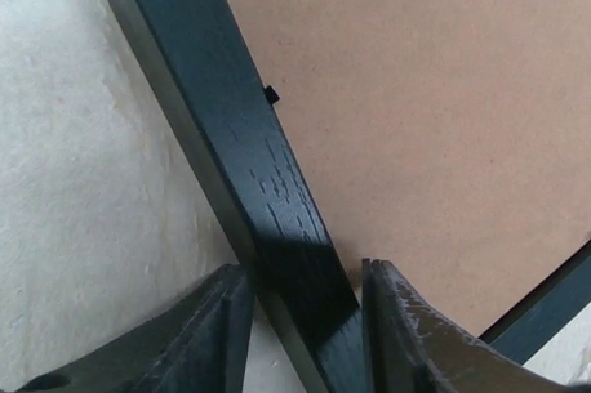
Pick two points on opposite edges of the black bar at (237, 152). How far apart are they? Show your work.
Physical span ≈ 2.5 cm
Edges: (196, 173), (281, 130)
Span in pixels = √((281 − 196)² + (173 − 130)²) = 95 px
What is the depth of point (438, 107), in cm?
17.8
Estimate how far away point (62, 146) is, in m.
0.132
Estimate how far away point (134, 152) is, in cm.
14.1
